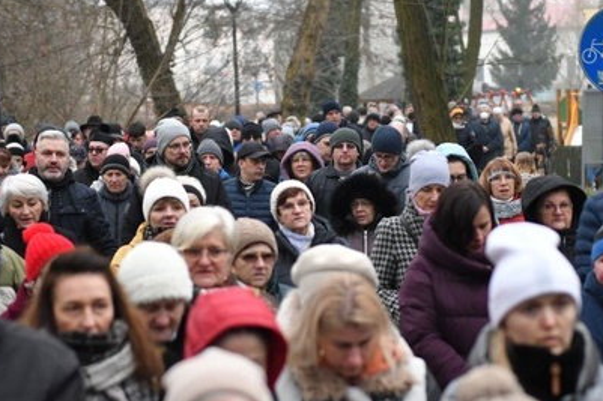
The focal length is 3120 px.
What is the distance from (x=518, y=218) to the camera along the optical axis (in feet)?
67.0

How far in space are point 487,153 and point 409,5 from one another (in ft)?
54.7

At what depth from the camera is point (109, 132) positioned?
3253 centimetres

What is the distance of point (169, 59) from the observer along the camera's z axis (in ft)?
206

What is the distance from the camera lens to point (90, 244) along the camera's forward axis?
22512mm

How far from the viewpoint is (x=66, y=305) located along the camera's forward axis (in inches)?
412

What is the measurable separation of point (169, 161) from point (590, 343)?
16027mm

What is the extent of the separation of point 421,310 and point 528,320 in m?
3.62

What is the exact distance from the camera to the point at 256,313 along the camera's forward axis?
10.3 meters

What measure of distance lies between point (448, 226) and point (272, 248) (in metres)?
1.93

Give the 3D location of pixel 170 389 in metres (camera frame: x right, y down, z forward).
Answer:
(-0.34, 0.49, 8.15)

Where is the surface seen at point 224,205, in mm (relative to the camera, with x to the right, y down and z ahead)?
(-609, 36, 24794)

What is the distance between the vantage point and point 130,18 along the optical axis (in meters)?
61.8

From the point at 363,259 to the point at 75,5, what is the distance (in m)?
62.8

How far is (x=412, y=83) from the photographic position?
36863 mm

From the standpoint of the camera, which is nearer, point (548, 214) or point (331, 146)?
point (548, 214)

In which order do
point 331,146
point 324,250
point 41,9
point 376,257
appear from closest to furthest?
1. point 324,250
2. point 376,257
3. point 331,146
4. point 41,9

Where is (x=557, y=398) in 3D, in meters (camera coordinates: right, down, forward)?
(0.79, 0.61, 9.61)

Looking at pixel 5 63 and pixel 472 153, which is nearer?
pixel 472 153

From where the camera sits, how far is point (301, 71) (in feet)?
215

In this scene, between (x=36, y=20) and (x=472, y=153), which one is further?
(x=36, y=20)

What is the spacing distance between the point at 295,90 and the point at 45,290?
181 feet

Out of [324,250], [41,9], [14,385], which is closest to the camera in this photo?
[14,385]
